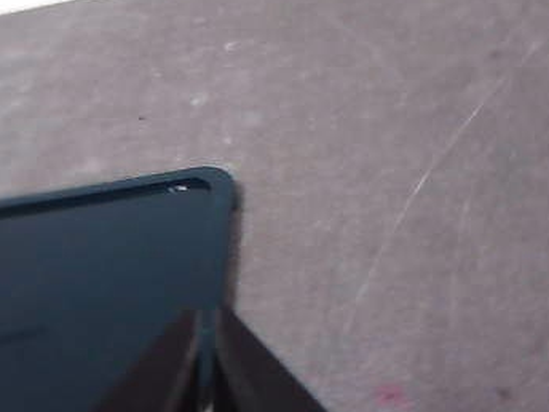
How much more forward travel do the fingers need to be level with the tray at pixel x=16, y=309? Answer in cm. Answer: Roughly 18.8 cm.
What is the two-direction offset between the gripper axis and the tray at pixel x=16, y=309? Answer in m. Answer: 0.089 m to the left; 0.120 m down.
